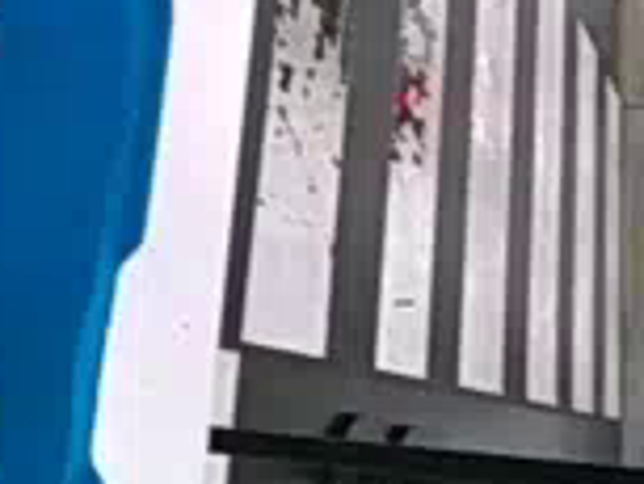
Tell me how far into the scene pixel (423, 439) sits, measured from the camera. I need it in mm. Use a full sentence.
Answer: Relative to the camera, pixel (423, 439) sits at a depth of 2944 mm.
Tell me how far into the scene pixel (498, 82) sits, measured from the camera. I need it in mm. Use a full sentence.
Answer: Relative to the camera, pixel (498, 82) sits at a depth of 3695 mm.
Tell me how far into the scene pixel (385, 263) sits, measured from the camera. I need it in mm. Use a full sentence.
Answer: Relative to the camera, pixel (385, 263) sits at a depth of 2707 mm.
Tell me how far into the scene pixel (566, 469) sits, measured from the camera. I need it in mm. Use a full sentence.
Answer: Relative to the camera, pixel (566, 469) sits at a depth of 1481 mm.
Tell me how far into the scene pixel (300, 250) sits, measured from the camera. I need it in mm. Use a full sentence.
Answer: Relative to the camera, pixel (300, 250) sits at a depth of 2257 mm.
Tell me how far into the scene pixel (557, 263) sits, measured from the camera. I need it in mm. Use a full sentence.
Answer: Relative to the camera, pixel (557, 263) sits at a depth of 4494 mm.
